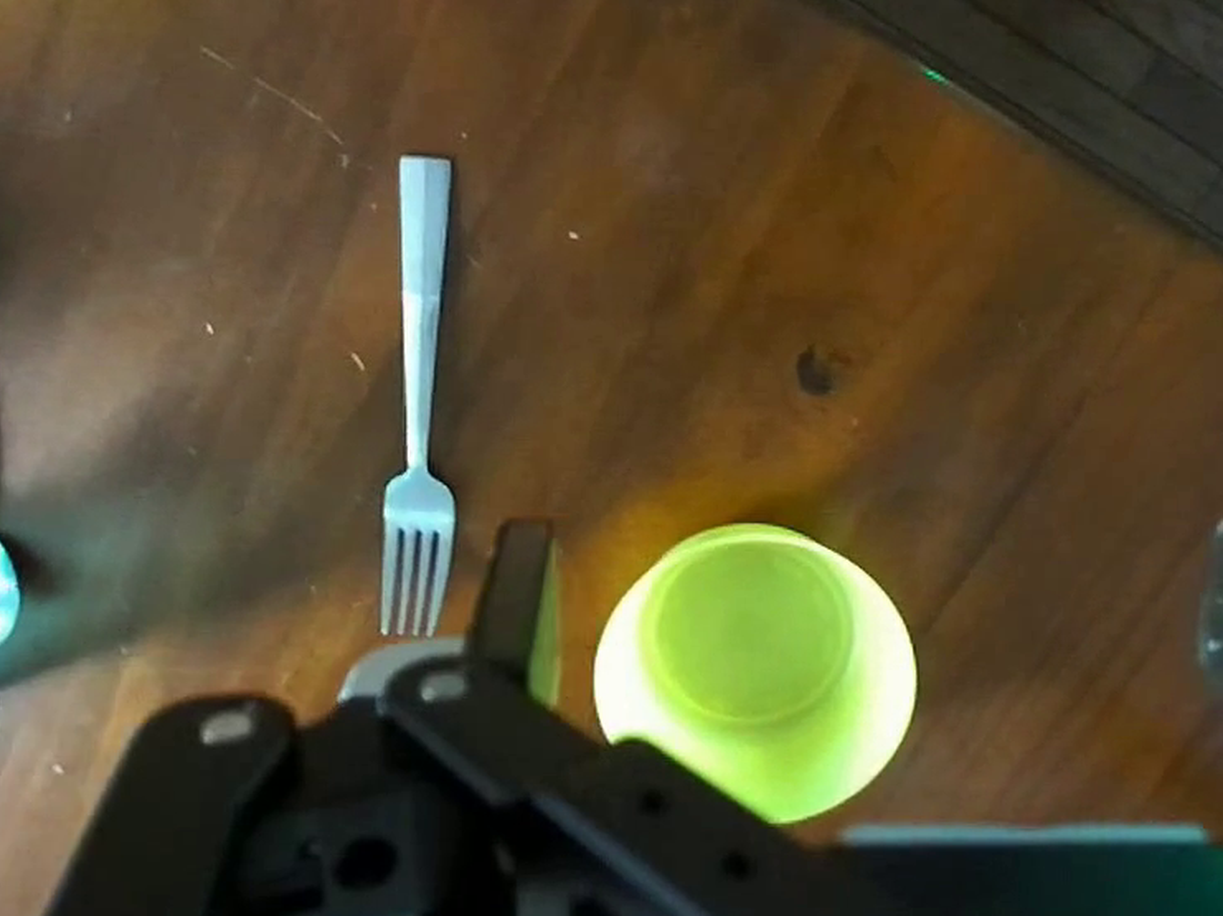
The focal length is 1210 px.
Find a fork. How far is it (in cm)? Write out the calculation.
Location: (418, 495)
Endpoints: (416, 636), (428, 159)
Size in the image = √((428 − 416)² + (636 − 159)²) = 477 px
Physical size ≈ 19.3 cm
Depth = focal length × physical size ÷ size in the image = 1210 × 19.3 ÷ 477 = 49.0 cm
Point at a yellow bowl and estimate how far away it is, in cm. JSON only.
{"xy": [755, 677], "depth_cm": 50.6}
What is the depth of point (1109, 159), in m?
1.206
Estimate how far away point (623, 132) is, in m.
0.451
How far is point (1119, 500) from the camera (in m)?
0.483
